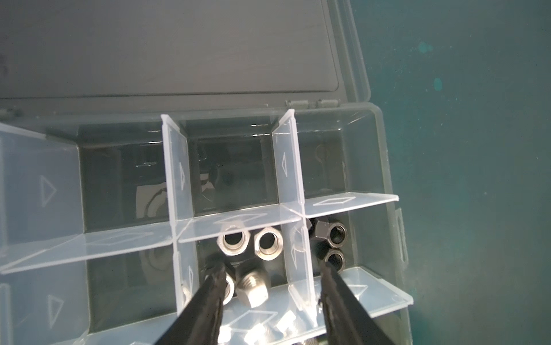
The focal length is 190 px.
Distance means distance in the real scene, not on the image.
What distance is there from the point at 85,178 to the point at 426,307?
322 mm

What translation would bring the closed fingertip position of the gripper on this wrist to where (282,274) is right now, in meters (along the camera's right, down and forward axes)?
(0.010, 0.035, 0.071)

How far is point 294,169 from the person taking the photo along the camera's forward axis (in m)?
0.121

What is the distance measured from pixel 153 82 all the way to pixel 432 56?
0.960ft

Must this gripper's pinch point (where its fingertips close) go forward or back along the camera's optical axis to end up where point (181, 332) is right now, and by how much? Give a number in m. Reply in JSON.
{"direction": "back", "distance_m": 0.035}

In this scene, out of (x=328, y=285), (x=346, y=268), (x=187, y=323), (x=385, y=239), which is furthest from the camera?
(x=346, y=268)

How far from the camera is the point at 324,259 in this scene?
16.4cm

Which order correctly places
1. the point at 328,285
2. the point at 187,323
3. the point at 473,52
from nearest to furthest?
the point at 187,323, the point at 328,285, the point at 473,52

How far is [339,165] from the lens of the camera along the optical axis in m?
0.182

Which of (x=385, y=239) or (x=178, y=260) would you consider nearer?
(x=178, y=260)

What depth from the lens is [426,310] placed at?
0.195 metres

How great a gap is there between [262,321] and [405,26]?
301 mm

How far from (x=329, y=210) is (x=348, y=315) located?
0.061 m

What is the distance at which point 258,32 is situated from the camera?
0.578 feet

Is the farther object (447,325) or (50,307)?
(447,325)

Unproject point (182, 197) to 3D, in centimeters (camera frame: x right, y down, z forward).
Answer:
(-5.7, 1.8, 12.3)

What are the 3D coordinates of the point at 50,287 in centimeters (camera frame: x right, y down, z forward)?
(-12.4, 6.3, 10.8)

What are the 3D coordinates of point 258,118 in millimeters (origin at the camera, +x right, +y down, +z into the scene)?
(-10, -32, 136)

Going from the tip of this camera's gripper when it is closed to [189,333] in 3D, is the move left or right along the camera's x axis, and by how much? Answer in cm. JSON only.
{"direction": "left", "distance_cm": 2.5}

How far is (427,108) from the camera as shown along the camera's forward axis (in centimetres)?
21.4

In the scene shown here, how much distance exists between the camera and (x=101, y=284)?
0.139 m

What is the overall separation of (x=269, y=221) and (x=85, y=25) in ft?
0.640

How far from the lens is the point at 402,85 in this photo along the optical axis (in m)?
0.209

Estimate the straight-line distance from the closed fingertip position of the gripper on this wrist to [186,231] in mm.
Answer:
56

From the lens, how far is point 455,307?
0.203 meters

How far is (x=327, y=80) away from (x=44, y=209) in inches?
8.72

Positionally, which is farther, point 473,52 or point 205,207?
point 473,52
